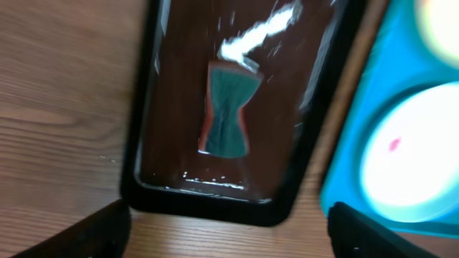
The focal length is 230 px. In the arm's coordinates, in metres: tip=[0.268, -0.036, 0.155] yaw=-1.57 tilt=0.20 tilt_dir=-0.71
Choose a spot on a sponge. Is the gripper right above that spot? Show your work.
Sponge: at (233, 82)
Spot straight below the gripper: (209, 115)
Gap right in the image ≈ 0.024 m
Gap up in the image ≈ 0.035 m
Image right, in the arm's axes = (cos(yaw), sin(yaw)) = (cos(-1.57), sin(-1.57)) = (0.001, -1.000)
Image up, in the arm's axes = (-sin(yaw), cos(yaw)) = (1.000, 0.001)
Move = gap right × image right + gap up × image up = 0.024 × (0.001, -1.000) + 0.035 × (1.000, 0.001) = (0.035, -0.024) m
Goal = tip + move = (0.268, -0.036) + (0.035, -0.024) = (0.303, -0.060) m
Length of the move = √(0.035² + (-0.024)²) = 0.042 m
Lined up (within 0.02 m)? 0.042 ≥ 0.02, so no
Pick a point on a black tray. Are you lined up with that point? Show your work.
Black tray: at (148, 200)
Spot straight below the gripper: (209, 115)
Gap right in the image ≈ -0.068 m
Gap up in the image ≈ -0.091 m
Image right, in the arm's axes = (cos(yaw), sin(yaw)) = (cos(-1.57), sin(-1.57)) = (0.001, -1.000)
Image up, in the arm's axes = (-sin(yaw), cos(yaw)) = (1.000, 0.001)
Move = gap right × image right + gap up × image up = -0.068 × (0.001, -1.000) + (-0.091) × (1.000, 0.001) = (-0.091, 0.068) m
Goal = tip + move = (0.268, -0.036) + (-0.091, 0.068) = (0.177, 0.032) m
Length of the move = √((-0.091)² + 0.068²) = 0.114 m
Lined up (within 0.02 m)? 0.114 ≥ 0.02, so no
